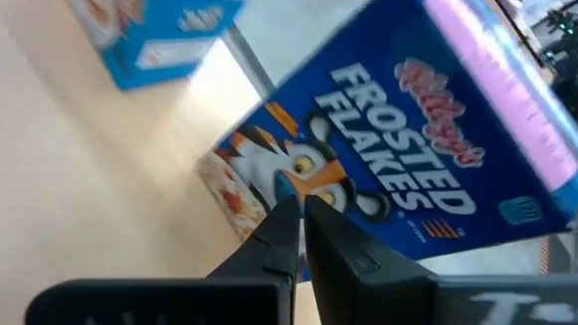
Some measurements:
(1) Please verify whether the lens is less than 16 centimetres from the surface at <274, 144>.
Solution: Yes
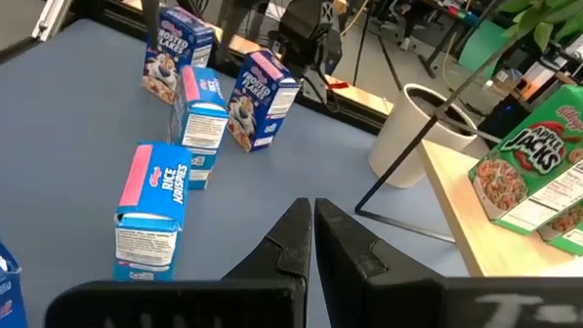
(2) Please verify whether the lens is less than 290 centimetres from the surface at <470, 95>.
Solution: No
